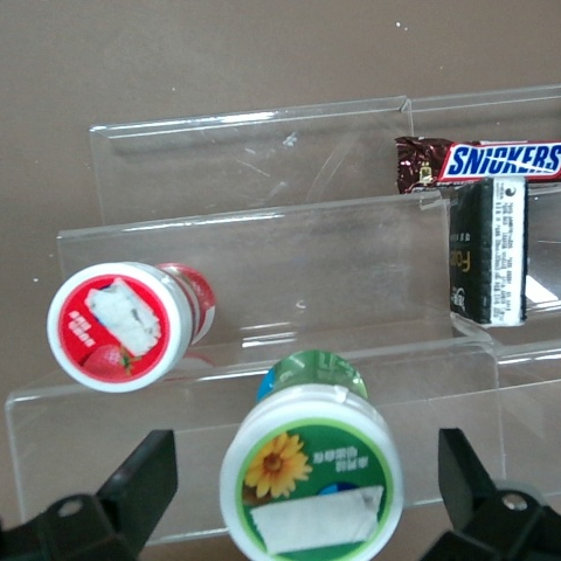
From the fingertips, the distance to the green gum comes to 0.03 m.
